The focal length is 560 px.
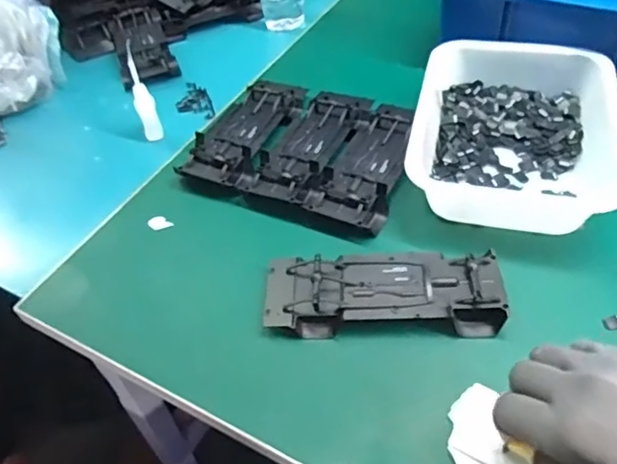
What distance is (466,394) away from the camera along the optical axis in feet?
1.368

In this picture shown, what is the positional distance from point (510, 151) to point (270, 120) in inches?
10.31

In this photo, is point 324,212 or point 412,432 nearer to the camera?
point 412,432

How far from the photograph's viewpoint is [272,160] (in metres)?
0.583

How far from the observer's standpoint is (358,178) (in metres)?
0.558

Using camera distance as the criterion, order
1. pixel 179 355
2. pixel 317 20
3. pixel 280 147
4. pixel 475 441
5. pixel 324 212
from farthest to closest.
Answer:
pixel 317 20 → pixel 280 147 → pixel 324 212 → pixel 179 355 → pixel 475 441

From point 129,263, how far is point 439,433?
324mm

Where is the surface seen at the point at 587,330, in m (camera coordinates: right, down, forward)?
(0.223, 0.079, 0.450)

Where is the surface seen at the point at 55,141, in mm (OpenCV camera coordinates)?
(-312, -111, 694)

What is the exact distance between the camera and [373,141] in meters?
0.596

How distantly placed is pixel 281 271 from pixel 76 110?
1.357 feet

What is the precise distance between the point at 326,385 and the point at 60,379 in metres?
0.486

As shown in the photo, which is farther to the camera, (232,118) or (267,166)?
(232,118)

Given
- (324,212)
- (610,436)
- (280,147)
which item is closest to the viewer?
(610,436)

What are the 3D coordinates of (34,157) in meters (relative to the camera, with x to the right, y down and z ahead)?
(-0.330, -0.090, 0.678)

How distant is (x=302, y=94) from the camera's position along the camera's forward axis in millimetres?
681

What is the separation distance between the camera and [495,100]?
0.626 metres

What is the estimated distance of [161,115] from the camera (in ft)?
2.292

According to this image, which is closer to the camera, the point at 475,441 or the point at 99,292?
the point at 475,441

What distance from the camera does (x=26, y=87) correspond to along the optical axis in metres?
0.663

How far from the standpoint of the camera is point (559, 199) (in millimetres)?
538

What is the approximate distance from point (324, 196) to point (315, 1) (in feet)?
1.533

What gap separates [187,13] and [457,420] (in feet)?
2.233
